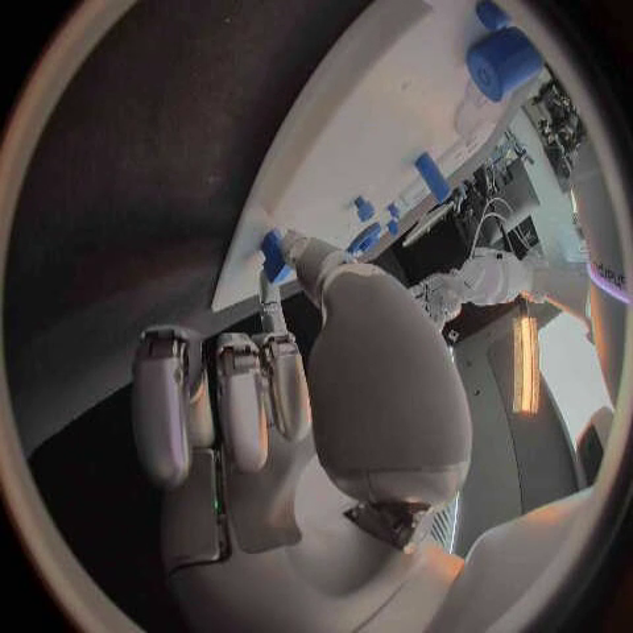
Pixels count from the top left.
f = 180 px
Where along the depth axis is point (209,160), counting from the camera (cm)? 5.7 cm
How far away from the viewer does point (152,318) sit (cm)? 11.1 cm
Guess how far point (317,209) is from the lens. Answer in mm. 124 mm
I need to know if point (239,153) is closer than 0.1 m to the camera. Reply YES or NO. YES
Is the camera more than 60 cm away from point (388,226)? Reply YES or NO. NO
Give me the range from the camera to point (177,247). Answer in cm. 8.2 cm
